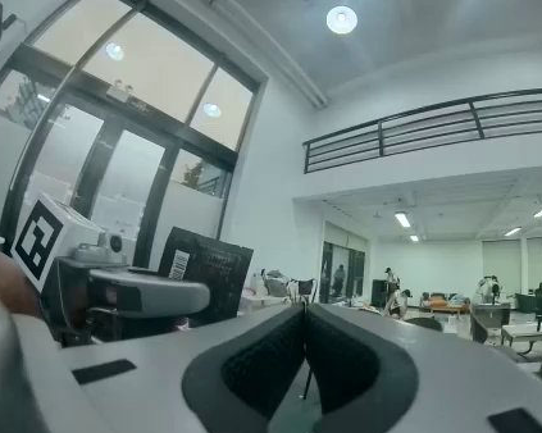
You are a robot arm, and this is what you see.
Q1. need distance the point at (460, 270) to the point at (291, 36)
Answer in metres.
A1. Approx. 9.199 m.

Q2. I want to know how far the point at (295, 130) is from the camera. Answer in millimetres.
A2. Approx. 4137 mm.

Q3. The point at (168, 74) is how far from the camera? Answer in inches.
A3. Approx. 106.1 in.

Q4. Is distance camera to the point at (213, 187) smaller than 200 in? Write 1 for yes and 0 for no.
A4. 1

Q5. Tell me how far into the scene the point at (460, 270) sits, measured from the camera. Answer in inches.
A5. Approx. 201.5 in.

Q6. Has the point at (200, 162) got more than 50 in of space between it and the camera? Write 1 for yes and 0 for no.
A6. 1

